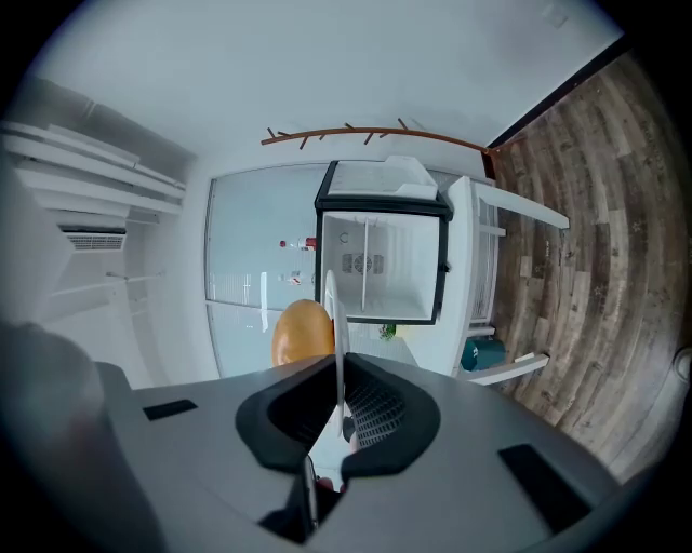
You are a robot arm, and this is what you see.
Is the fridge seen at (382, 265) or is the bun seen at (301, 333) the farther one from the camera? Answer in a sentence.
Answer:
In terms of distance to the camera, between the fridge seen at (382, 265) and the bun seen at (301, 333) the larger belongs to the fridge.
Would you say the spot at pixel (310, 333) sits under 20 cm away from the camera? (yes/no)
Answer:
yes
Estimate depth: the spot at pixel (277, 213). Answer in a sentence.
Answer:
In camera coordinates, the spot at pixel (277, 213) has a depth of 105.8 cm.
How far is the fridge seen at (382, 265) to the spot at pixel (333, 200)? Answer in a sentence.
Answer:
As the crow flies, the fridge seen at (382, 265) to the spot at pixel (333, 200) is 37.8 cm.
